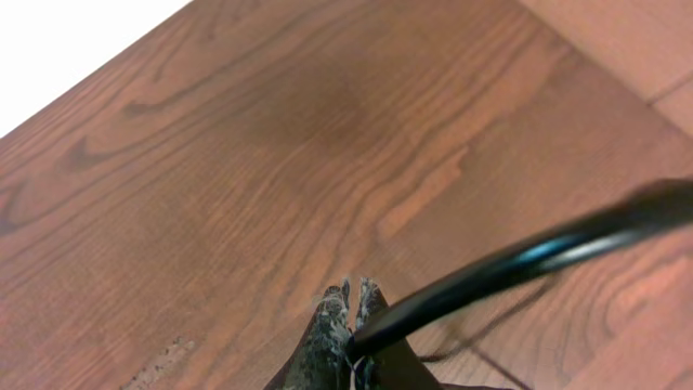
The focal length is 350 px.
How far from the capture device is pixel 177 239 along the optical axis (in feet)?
1.11

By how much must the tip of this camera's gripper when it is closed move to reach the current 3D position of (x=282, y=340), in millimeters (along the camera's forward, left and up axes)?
(215, 54, -95)

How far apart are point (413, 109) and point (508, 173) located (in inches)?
4.36

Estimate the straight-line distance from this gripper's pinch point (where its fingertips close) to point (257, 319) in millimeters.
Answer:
246

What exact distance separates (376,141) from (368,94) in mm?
52

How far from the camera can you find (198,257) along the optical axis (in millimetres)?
333

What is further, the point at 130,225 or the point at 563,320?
the point at 130,225

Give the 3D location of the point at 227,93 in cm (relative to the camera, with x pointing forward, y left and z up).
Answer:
(37.5, 12.3, 10.7)

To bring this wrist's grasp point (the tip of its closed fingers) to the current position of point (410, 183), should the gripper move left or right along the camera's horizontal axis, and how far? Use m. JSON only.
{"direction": "right", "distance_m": 0.065}

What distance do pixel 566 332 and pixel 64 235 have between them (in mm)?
477

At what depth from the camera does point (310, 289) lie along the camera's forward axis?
319 millimetres

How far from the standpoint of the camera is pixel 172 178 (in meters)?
0.35

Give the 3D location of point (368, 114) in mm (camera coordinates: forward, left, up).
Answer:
(357, -26, 80)

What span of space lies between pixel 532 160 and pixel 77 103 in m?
0.48

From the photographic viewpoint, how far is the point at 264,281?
323 millimetres

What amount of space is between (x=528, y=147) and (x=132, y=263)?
39.8cm

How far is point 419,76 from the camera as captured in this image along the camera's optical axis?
36.4 centimetres

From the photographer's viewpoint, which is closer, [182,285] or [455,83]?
[182,285]

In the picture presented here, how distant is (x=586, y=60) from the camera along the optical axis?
356 millimetres

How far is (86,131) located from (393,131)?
0.33 metres

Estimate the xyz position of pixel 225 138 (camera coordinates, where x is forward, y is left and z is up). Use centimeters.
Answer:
(36.2, 12.1, 5.7)

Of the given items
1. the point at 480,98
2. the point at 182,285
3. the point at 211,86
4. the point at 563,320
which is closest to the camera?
the point at 563,320

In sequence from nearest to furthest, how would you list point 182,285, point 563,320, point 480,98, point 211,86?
1. point 563,320
2. point 182,285
3. point 480,98
4. point 211,86

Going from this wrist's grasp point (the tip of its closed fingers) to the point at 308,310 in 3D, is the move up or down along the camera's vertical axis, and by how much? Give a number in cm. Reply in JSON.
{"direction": "down", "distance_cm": 7.0}

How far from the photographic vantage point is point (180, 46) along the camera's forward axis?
39.5 centimetres

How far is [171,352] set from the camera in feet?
1.03

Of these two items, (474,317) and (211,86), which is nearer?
(474,317)
